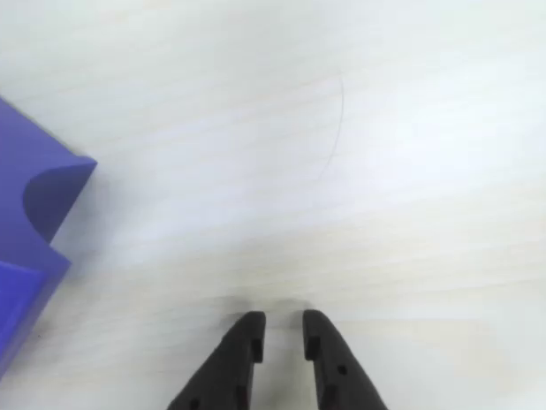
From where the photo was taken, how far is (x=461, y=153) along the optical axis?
0.360ft

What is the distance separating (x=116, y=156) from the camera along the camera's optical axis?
11.3 centimetres

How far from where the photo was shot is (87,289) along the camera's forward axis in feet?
0.366

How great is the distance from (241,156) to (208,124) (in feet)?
0.056

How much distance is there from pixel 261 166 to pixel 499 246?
0.084 meters

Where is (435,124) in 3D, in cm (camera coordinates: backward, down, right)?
(-11.1, -2.7, 5.4)

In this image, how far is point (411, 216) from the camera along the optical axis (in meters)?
0.110

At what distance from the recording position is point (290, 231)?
0.110 m

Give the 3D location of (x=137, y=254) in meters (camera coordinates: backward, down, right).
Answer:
(-0.111, 0.019, -0.051)

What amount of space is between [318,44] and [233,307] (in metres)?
0.098

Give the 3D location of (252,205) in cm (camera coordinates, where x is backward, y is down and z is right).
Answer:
(-11.1, 0.0, -0.8)

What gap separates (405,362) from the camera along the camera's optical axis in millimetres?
106

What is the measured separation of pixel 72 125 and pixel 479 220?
149 millimetres

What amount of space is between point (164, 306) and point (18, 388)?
72 mm

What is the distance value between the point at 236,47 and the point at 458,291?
114 mm

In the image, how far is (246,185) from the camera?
11.1 cm

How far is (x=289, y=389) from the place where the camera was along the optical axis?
108 mm

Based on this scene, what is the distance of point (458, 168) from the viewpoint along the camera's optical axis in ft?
0.360
